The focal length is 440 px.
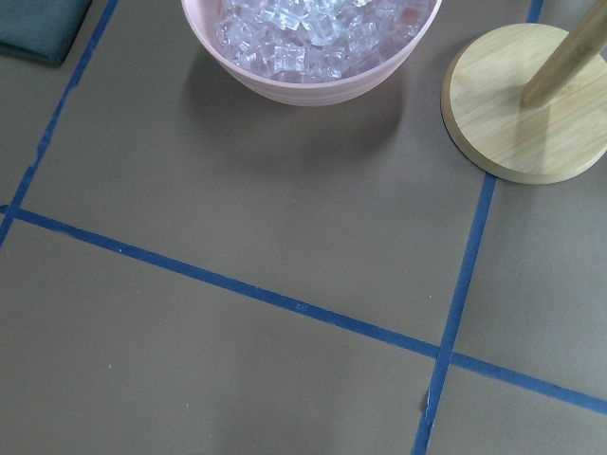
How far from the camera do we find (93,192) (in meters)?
0.40

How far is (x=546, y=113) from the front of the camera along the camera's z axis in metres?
0.37

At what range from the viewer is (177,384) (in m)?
0.36

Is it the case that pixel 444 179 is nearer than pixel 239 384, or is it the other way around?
pixel 239 384

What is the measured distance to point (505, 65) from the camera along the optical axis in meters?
0.39

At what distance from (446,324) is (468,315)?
0.064 ft

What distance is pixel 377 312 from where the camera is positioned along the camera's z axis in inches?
14.18

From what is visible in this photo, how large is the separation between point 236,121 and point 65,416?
28.9 cm

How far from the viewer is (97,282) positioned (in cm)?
38.0

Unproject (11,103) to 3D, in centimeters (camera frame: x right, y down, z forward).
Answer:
(-28.4, -11.9, 42.4)

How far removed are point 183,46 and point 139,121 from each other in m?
0.09

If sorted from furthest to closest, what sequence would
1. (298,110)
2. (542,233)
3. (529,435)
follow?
(298,110), (542,233), (529,435)

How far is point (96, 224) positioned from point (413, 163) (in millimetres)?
287

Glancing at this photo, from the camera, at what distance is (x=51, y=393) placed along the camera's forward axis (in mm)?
362

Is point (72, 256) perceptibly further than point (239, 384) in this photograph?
Yes

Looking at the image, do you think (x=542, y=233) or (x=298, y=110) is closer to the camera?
(x=542, y=233)

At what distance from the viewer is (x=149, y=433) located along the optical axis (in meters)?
0.35

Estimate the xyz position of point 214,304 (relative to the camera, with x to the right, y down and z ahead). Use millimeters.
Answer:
(-76, 66, 370)

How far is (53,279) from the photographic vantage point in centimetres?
38.3

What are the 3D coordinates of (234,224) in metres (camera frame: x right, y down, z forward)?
(-0.061, -0.002, 0.384)

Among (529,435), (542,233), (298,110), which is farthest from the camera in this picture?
(298,110)

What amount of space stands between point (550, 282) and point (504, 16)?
0.822 feet

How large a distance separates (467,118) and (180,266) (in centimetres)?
27.9
